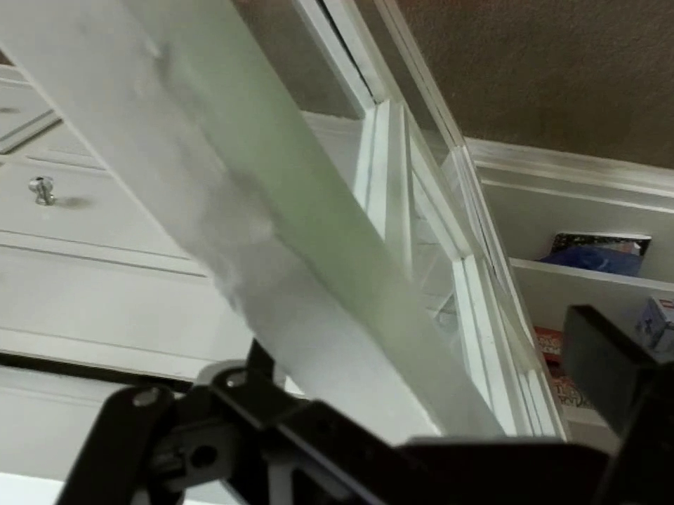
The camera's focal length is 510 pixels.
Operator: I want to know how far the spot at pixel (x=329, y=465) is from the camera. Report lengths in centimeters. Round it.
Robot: Maybe 8 cm.
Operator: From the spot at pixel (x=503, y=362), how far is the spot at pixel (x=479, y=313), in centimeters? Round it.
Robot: I get 5 cm.
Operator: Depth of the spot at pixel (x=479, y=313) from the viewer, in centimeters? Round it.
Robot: About 35 cm from the camera.
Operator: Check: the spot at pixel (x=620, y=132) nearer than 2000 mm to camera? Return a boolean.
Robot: True
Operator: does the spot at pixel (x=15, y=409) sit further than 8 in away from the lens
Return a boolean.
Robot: True
